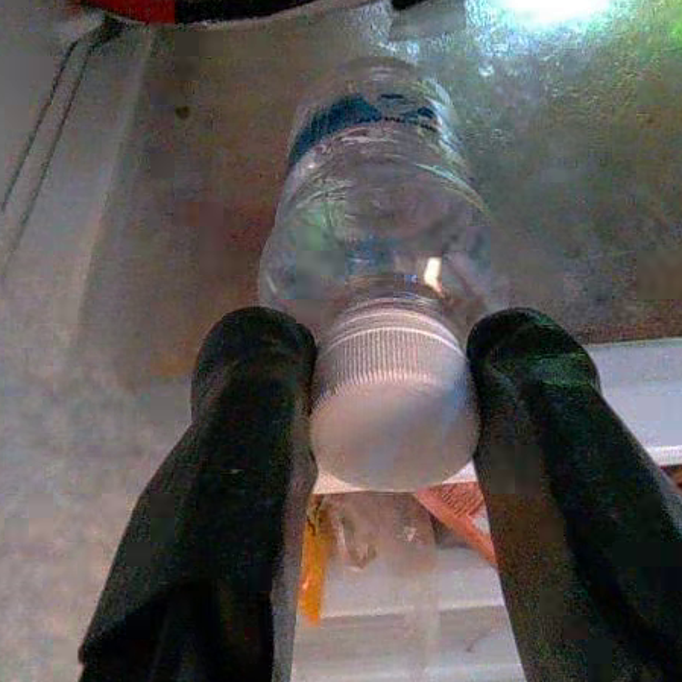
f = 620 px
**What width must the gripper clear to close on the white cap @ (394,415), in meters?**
0.023 meters

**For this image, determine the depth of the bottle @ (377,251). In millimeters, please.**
125 millimeters

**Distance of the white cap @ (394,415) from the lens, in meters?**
0.090 meters

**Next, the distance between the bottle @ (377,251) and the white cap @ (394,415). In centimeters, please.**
4.4 centimeters

